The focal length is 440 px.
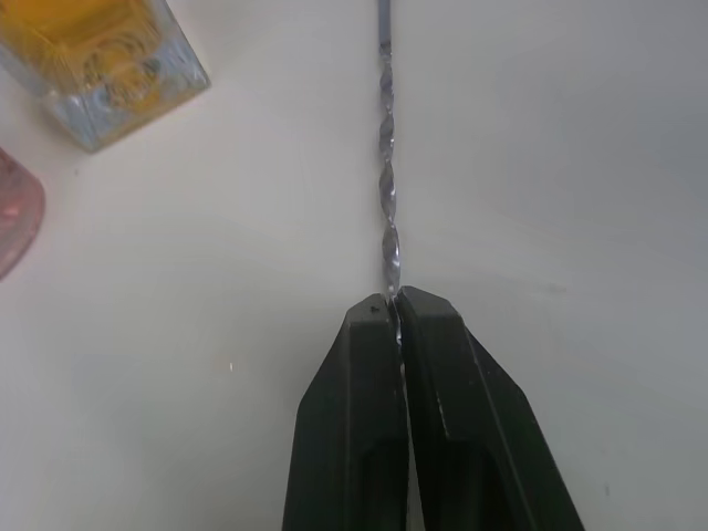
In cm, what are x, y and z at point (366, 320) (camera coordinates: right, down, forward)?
(0.3, 1.0, 8.0)

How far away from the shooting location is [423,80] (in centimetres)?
13.5

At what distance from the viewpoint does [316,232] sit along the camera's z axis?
11.5cm

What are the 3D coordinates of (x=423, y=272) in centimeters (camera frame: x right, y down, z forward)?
(1.7, 0.2, 10.6)

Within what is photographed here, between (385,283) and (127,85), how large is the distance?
0.114 m

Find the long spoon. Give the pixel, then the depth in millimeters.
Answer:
[387, 173], 119 millimeters

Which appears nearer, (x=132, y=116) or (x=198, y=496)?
(x=198, y=496)

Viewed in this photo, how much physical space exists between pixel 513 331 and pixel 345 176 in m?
0.060

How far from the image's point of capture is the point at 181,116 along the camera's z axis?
0.507 ft

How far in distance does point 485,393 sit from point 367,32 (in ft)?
0.449

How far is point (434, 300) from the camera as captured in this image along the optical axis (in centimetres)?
9.2

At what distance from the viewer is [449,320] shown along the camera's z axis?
0.254 ft

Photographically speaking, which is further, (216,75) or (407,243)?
(216,75)

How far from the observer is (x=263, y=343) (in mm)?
102

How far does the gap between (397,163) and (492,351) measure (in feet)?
0.187

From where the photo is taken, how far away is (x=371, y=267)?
0.107m

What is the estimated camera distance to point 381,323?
0.078 m
